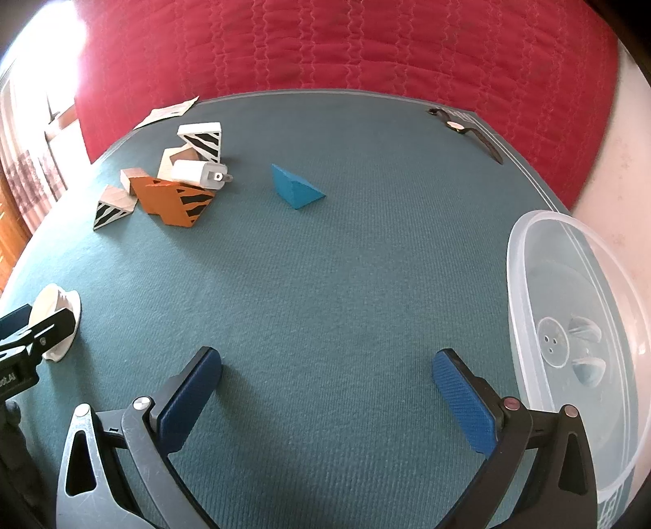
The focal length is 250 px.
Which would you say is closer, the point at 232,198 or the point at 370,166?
the point at 232,198

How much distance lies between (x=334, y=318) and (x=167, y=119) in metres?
0.536

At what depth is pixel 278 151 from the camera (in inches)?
9.20

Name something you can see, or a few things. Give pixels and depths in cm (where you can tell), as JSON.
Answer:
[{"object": "clear plastic tub", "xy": [578, 326]}, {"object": "white plug adapter", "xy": [195, 173], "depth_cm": 16.8}, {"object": "blue wedge", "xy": [297, 187], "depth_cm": 16.5}]

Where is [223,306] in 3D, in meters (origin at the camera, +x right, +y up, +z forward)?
(-0.057, -0.016, 0.132)

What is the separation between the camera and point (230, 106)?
364mm

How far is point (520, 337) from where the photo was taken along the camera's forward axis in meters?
0.084

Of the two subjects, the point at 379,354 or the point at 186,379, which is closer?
the point at 186,379

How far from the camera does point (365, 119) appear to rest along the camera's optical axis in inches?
11.82

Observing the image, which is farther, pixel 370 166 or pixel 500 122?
pixel 500 122

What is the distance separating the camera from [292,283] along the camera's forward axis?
0.141 metres

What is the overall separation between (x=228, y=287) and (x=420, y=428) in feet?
0.414

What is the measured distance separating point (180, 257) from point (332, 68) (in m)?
0.495

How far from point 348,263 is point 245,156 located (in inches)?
6.71

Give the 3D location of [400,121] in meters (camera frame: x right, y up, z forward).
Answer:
(0.106, 0.222, 0.301)

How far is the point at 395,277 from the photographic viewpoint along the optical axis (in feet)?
0.473

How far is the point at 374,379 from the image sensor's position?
0.360 feet

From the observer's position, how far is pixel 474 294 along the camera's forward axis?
13.7cm
